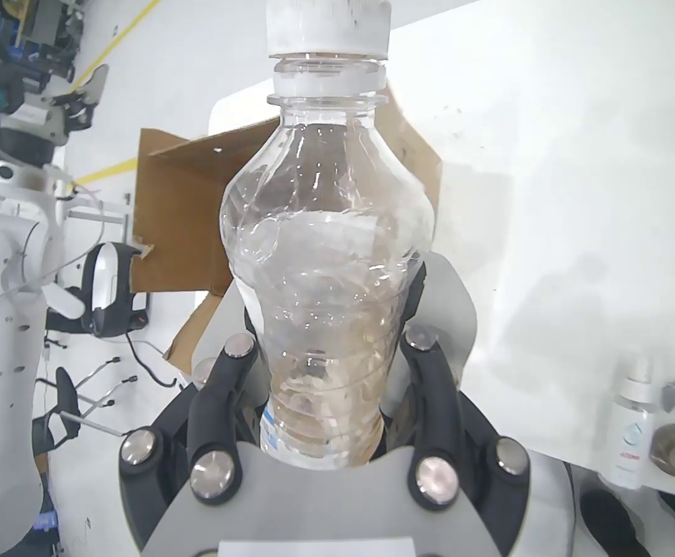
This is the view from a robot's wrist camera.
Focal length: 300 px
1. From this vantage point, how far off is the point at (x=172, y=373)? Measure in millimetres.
2062 mm.
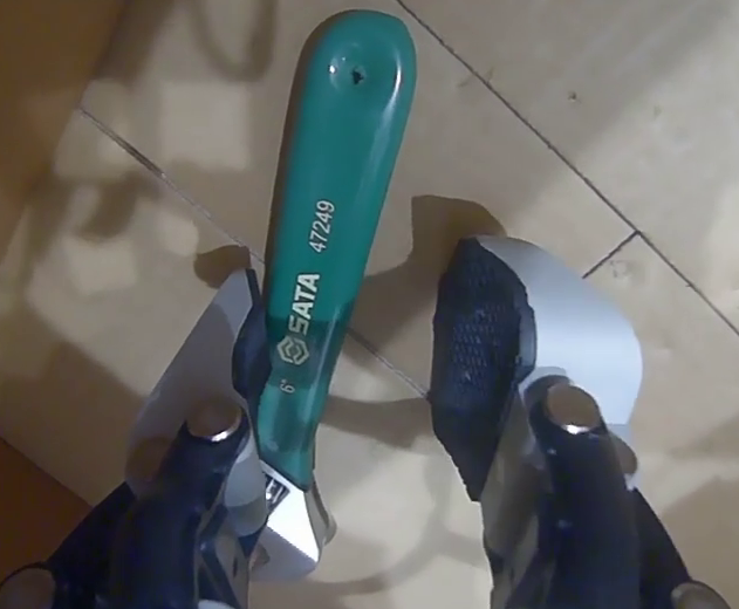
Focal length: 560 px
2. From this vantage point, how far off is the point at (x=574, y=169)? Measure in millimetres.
280 mm.
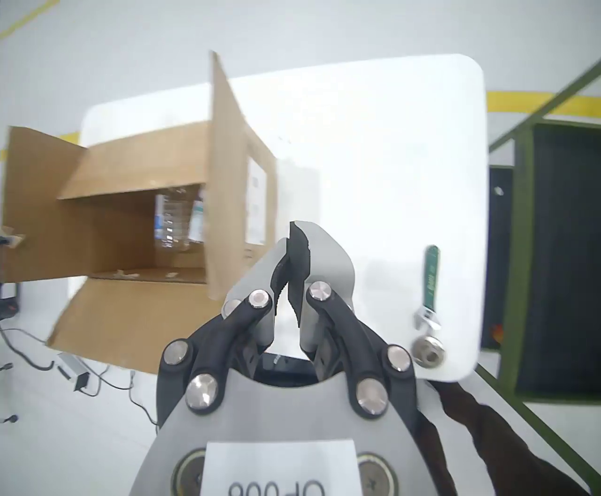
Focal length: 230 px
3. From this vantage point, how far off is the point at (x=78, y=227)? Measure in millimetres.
368 mm.
